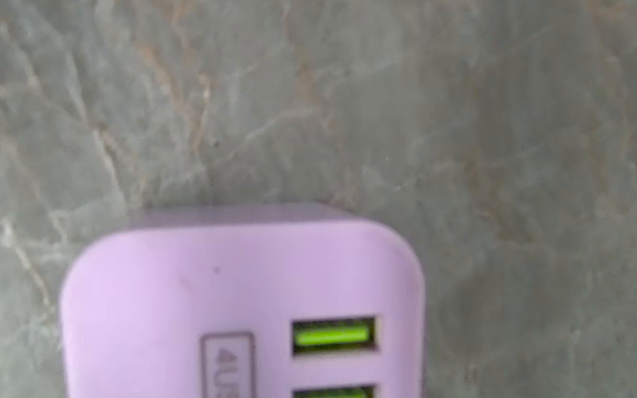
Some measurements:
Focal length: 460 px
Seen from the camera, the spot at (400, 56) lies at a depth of 9.7 centimetres.
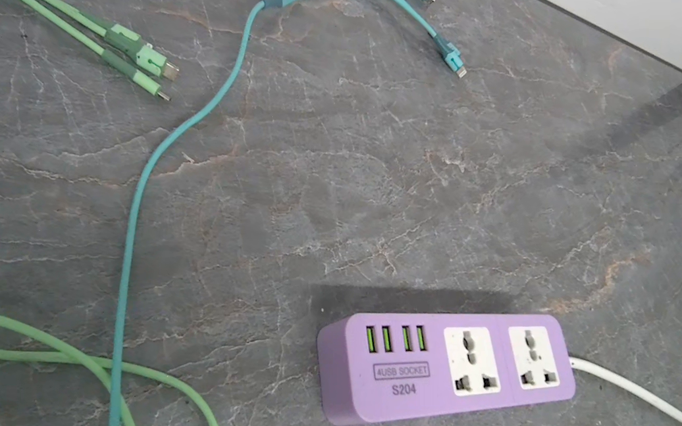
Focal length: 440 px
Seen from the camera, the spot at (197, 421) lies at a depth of 18.9 centimetres.
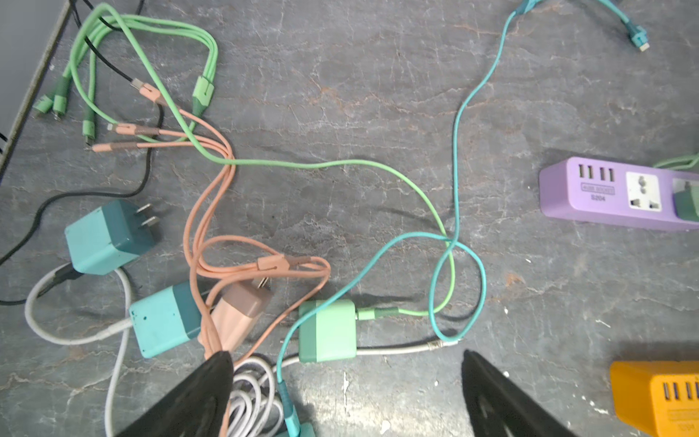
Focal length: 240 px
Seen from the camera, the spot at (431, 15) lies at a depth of 28.0 centimetres.
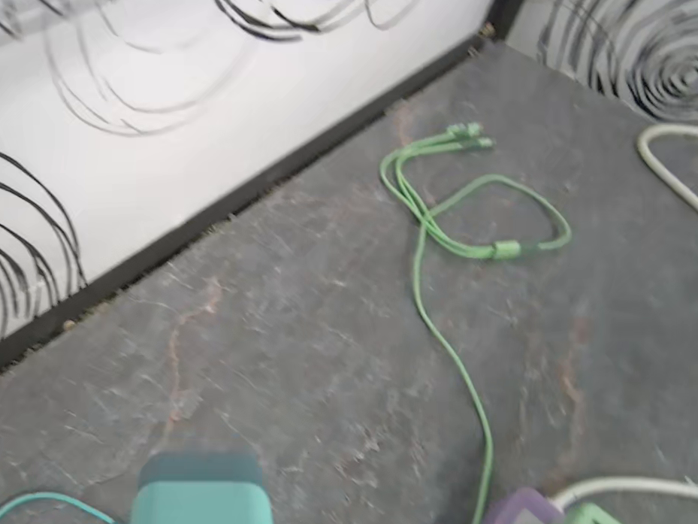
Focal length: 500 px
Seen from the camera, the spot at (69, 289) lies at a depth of 41.2 centimetres.
